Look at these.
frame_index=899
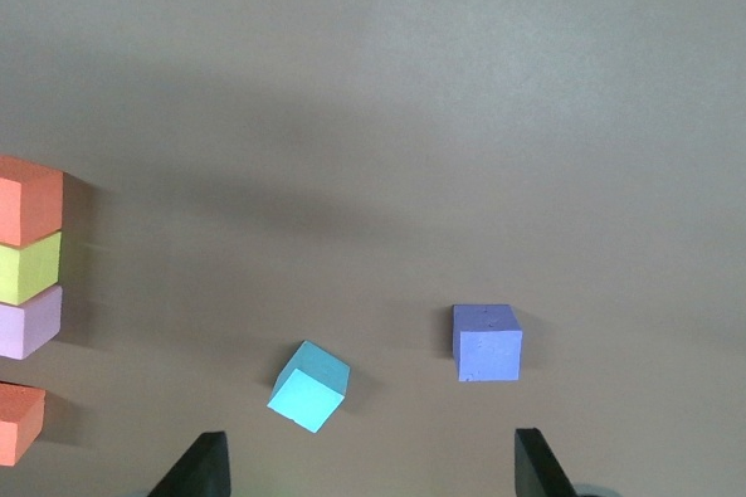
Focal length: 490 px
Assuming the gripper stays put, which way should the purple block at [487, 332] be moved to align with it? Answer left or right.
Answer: left
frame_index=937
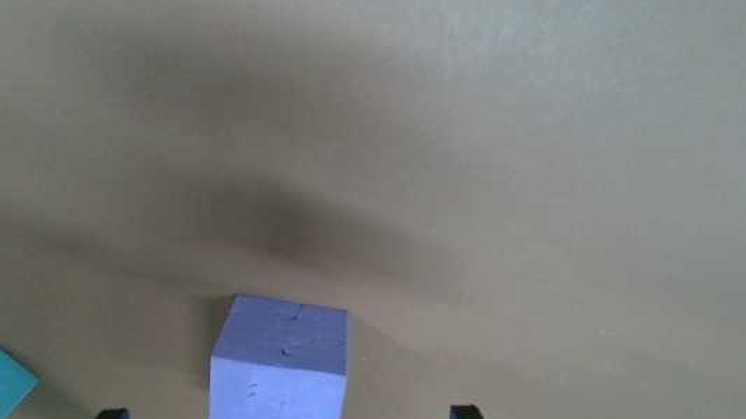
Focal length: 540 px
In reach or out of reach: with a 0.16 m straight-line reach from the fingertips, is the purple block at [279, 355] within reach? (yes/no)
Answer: yes
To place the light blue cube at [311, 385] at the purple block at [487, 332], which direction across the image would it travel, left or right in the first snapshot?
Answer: right
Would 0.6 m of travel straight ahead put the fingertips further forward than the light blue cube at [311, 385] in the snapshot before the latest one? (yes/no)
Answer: yes
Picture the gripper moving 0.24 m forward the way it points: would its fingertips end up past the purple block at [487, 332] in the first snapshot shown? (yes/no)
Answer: no
